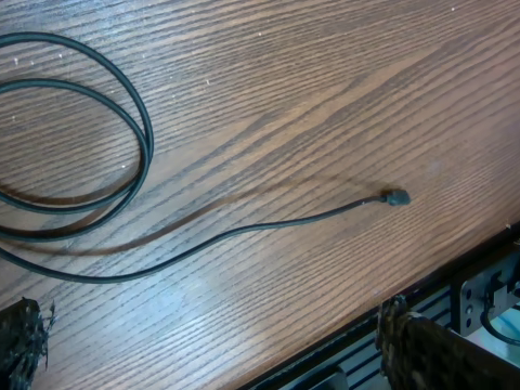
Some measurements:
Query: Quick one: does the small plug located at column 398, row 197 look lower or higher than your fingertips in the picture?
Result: The small plug located at column 398, row 197 is higher in the picture.
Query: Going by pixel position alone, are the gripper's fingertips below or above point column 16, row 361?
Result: The gripper's fingertips appear above point column 16, row 361 in the photo.
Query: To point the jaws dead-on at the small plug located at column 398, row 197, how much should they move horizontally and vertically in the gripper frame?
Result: Move 0.145 m right and 0.052 m down.
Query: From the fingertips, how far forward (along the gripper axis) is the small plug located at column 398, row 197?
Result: About 0.179 m along the axis.
